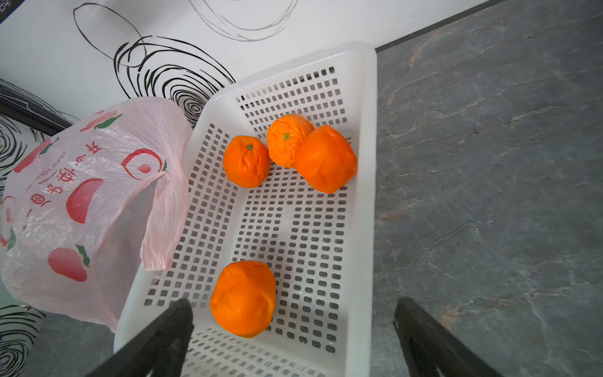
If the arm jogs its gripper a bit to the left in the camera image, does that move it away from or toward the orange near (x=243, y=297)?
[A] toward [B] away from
[A]
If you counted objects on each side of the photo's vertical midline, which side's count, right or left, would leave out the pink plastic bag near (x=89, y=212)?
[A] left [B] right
[B]
